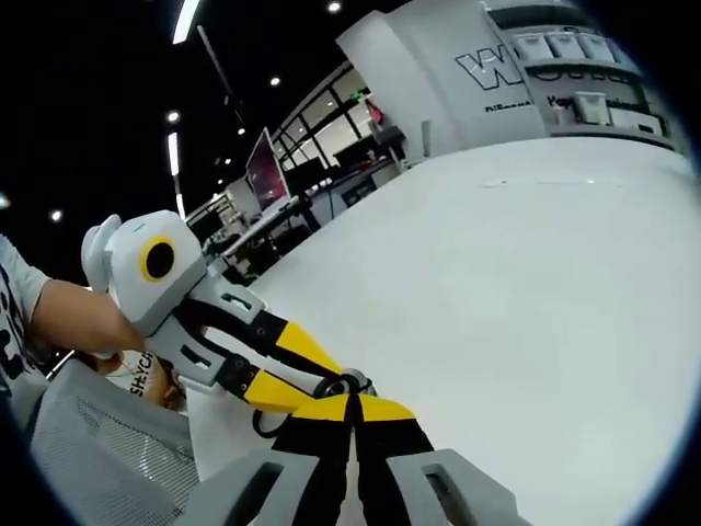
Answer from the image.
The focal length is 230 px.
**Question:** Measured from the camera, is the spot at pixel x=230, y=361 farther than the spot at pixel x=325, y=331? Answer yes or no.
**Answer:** No.

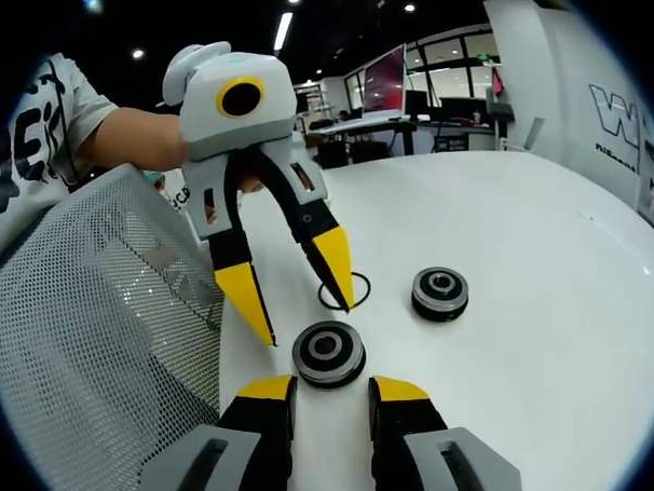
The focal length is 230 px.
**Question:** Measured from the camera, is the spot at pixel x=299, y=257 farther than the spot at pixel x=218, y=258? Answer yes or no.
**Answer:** Yes.

